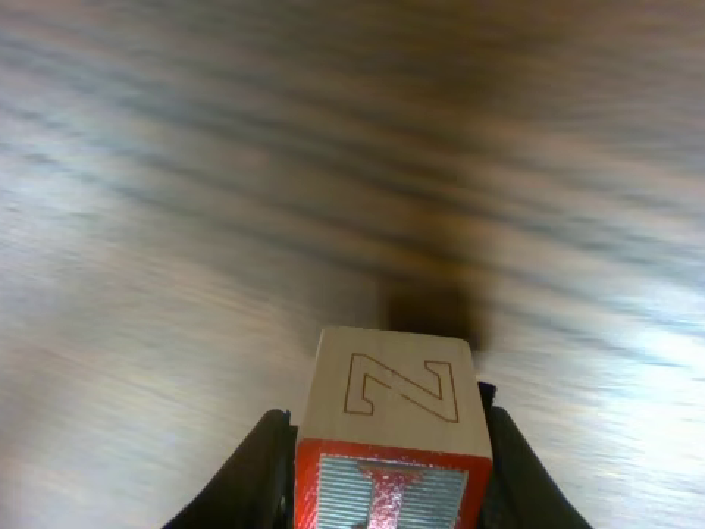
Given the spot at <337, 171> and the spot at <197, 434>, return the one closer to the camera. Answer: The spot at <337, 171>
Given the spot at <420, 106> and the spot at <5, 106>, return the one closer to the camera. Answer: The spot at <420, 106>
Given the spot at <55, 357> and the spot at <691, 324>, return the one closer to the camera. Answer: The spot at <691, 324>
Depth of the spot at <337, 506> from the viewer? (Unit: mm) Answer: 78 millimeters
